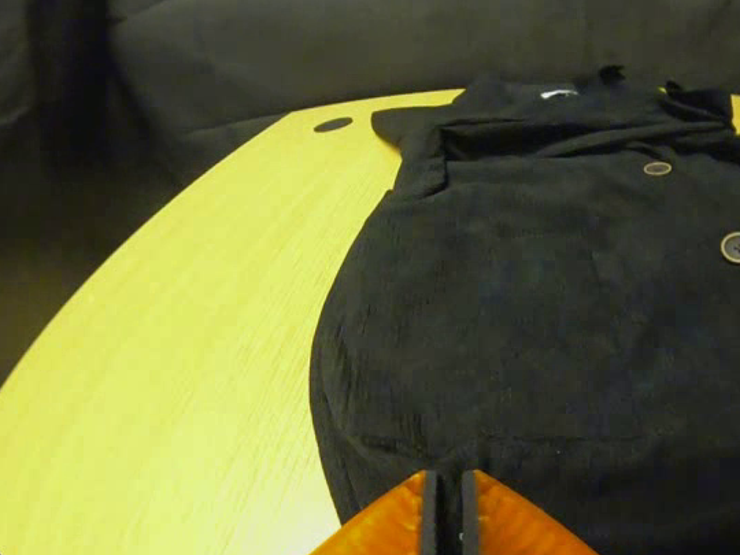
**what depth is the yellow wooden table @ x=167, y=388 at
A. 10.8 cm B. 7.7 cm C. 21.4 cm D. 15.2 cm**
C

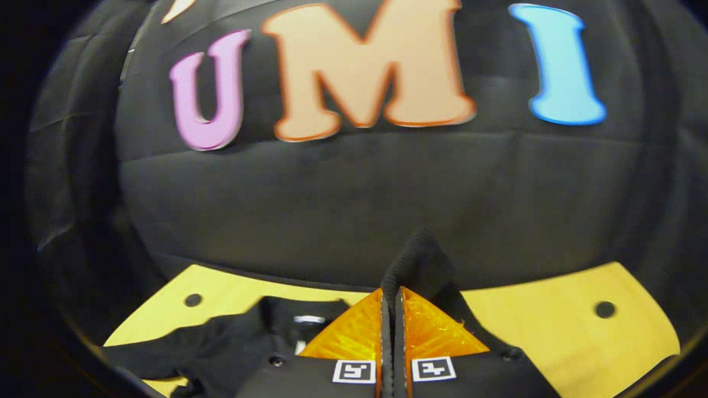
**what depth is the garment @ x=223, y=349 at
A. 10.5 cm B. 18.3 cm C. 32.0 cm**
C

